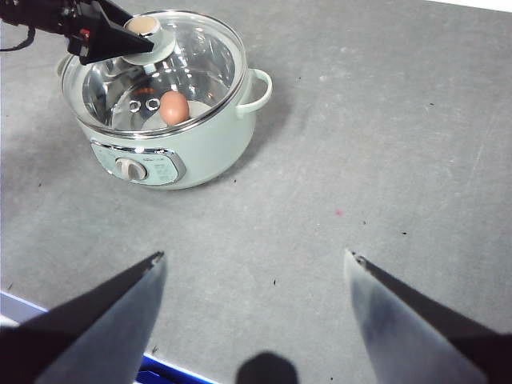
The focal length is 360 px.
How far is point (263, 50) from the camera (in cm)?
67.5
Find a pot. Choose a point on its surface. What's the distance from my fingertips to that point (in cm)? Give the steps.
Where the fingertips would meet: pixel (262, 260), depth: about 13.4 cm
Pot: pixel (209, 144), depth: about 45.5 cm
Ahead = object depth - fingertip depth = 45.5 - 13.4 = 32.1 cm
Right of the fingertips: about -6.7 cm
Down from the fingertips: about -8.5 cm
Straight-line distance = sqrt(ahead^2 + right^2 + down^2) = sqrt(32.1^2 + (-6.7)^2 + (-8.5)^2) = 33.9 cm
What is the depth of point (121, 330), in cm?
9.4
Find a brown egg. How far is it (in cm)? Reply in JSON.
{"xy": [174, 106], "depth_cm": 50.6}
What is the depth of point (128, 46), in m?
0.418
